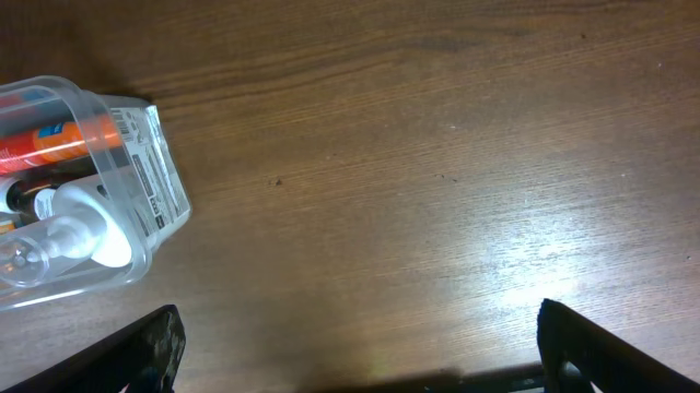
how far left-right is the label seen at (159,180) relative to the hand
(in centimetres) It's 14.7 centimetres left.
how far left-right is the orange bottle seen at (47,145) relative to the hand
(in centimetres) It's 22.2 centimetres left.
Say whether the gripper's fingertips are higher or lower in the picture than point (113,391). The gripper's fingertips are higher in the picture.
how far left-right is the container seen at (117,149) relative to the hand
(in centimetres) It's 15.2 centimetres left.
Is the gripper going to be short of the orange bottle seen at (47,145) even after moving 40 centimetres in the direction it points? no
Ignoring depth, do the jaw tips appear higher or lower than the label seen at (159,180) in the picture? In the picture, the jaw tips appear lower than the label seen at (159,180).
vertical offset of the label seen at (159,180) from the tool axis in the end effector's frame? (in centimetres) It's 3.2 centimetres down in the gripper's frame.
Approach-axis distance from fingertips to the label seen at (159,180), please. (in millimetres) 181 millimetres forward.
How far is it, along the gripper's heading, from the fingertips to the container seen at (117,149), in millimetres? 152 millimetres ahead.
